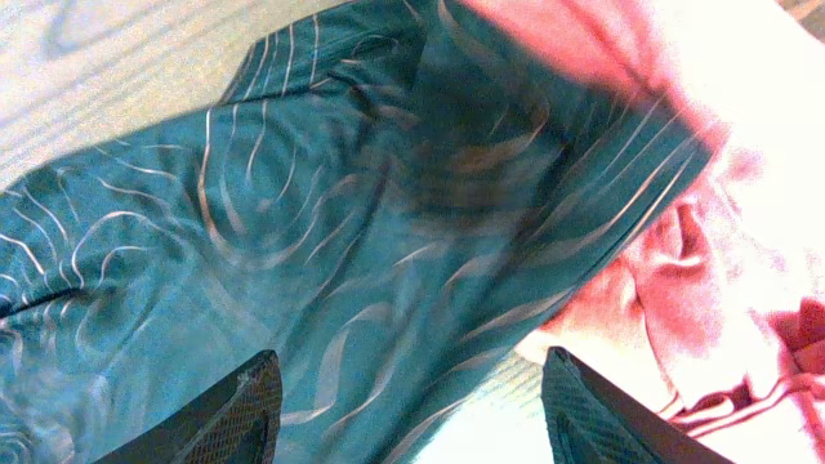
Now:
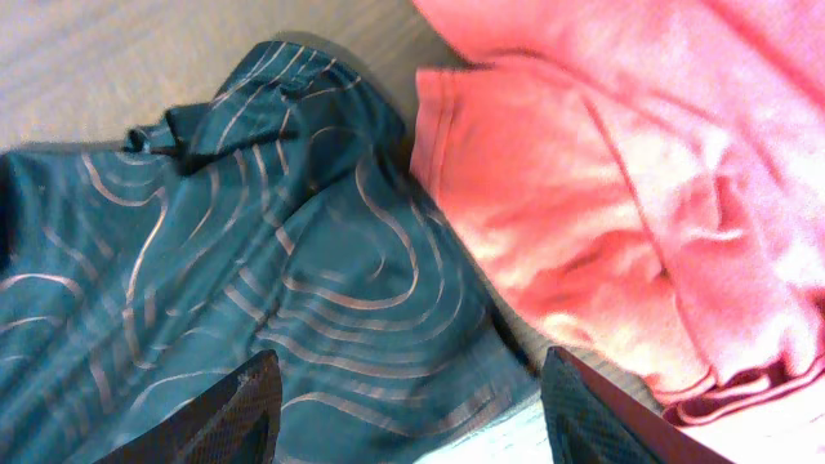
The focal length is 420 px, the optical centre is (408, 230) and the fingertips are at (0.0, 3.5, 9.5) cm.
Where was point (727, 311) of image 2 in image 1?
[690, 335]
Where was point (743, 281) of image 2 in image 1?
[703, 306]
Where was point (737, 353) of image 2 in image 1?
[701, 377]
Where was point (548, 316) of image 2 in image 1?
[526, 336]
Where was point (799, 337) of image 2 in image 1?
[759, 360]
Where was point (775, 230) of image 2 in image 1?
[732, 255]
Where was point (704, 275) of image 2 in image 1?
[670, 300]
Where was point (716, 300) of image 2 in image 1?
[680, 325]
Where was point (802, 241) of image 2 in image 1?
[758, 266]
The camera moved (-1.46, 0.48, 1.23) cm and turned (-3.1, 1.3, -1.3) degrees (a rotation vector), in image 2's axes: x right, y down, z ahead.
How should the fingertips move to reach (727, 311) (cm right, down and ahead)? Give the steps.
In image 1: (690, 335)
Lens distortion: small
With the camera's turn undone = (690, 335) rotated by (3.1, -1.3, 1.3) degrees = (671, 316)
Parallax in x = 671 - 727 = -56 px
Pixels from centre = 671 - 408 = 263 px
Depth = (focal length · move right - pixels from centre · move ahead) / parallax = (420 · (-1.46) - 263 · 1.23) / (-56) = (-613.2 - 323.49) / (-56) = -936.69 / (-56) = 16.7 cm
Right of the camera ≈ 12.9 cm
Down from the camera ≈ 3.3 cm
From the fingertips = (right, down, depth) - fingertips = (12.9, 3.3, 16.7) - (0.0, 3.5, 9.5) = (12.9, -0.2, 7.2) cm
If I closed now, would that point be between the fingertips? no
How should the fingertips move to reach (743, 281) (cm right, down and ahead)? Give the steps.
In image 1: (703, 306)
Lens distortion: small
With the camera's turn undone = (703, 306) rotated by (3.1, -1.3, 1.3) degrees = (685, 288)
Parallax in x = 685 - 743 = -58 px
Pixels from centre = 685 - 408 = 277 px
Depth = (focal length · move right - pixels from centre · move ahead) / parallax = (420 · (-1.46) - 277 · 1.23) / (-58) = (-613.2 - 340.71) / (-58) = -953.91 / (-58) = 16.4 cm
Right of the camera ≈ 13.3 cm
Down from the camera ≈ 2.0 cm
From the fingertips = (right, down, depth) - fingertips = (13.3, 2.0, 16.4) - (0.0, 3.5, 9.5) = (13.3, -1.5, 6.9) cm
If I closed now, would that point be between the fingertips? no
